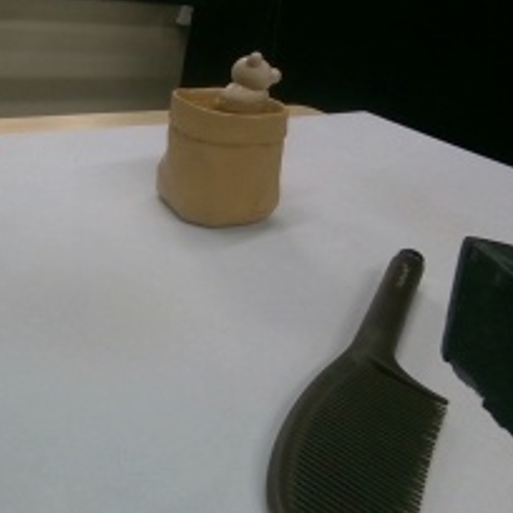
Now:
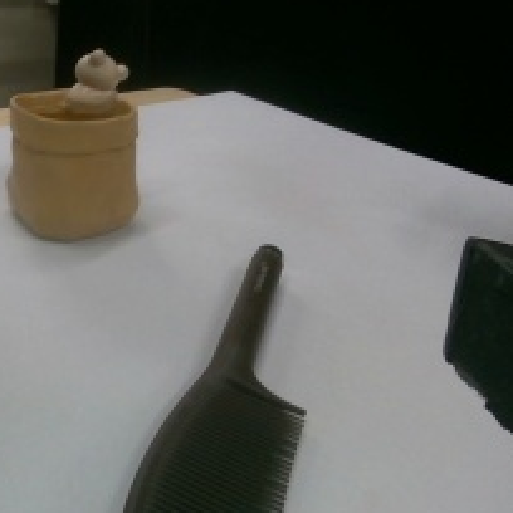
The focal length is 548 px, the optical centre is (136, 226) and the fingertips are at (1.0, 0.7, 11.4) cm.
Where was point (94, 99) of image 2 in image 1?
[247, 98]
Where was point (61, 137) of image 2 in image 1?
[219, 127]
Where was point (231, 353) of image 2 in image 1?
[374, 338]
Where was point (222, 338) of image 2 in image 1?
[362, 325]
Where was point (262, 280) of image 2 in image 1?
[404, 279]
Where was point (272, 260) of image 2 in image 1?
[414, 262]
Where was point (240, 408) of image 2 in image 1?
[382, 388]
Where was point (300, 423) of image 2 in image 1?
[442, 411]
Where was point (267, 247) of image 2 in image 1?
[409, 251]
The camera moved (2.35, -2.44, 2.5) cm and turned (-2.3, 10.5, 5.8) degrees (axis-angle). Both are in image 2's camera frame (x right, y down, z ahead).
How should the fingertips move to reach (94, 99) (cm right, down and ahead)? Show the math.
Match in image 1: (247, 98)
Lens distortion: small
Corrected for the turn = (247, 98) rotated by (2.3, -10.5, -5.8) degrees = (131, 72)
Parallax in x = 131 - 94 = 37 px
Pixels from centre = 131 - 136 = -5 px
Depth = (focal length * move right - pixels from centre * move ahead) / parallax = (548 * 2.35 - (-5) * 2.5) / 37 = (1287.8 - (-12.5)) / 37 = 1300.3 / 37 = 35.1 cm
Right of the camera = (x - centre x) * depth / focal length = (94 - 136) * 35.1 / 548 = -2.7 cm
Down from the camera = (y - centre y) * depth / focal length = (99 - 226) * 35.1 / 548 = -8.1 cm
Offset = (right, down, depth) - fingertips = (-2.7, -8.1, 35.1) - (1.0, 0.7, 11.4) = (-3.7, -8.8, 23.7) cm
Would the fingertips close on that exact spot? no
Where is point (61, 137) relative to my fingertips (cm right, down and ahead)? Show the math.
Match in image 1: (219, 127)
Lens distortion: small
Corrected for the turn = (219, 127) rotated by (2.3, -10.5, -5.8) degrees = (107, 102)
Parallax in x = 107 - 61 = 46 px
Pixels from centre = 107 - 136 = -29 px
Depth = (focal length * move right - pixels from centre * move ahead) / parallax = (548 * 2.35 - (-29) * 2.5) / 46 = (1287.8 - (-72.5)) / 46 = 1360.3 / 46 = 29.6 cm
Right of the camera = (x - centre x) * depth / focal length = (61 - 136) * 29.6 / 548 = -4.1 cm
Down from the camera = (y - centre y) * depth / focal length = (137 - 226) * 29.6 / 548 = -4.8 cm
Offset = (right, down, depth) - fingertips = (-4.1, -4.8, 29.6) - (1.0, 0.7, 11.4) = (-5.1, -5.5, 18.2) cm
Would the fingertips close on that exact spot? no
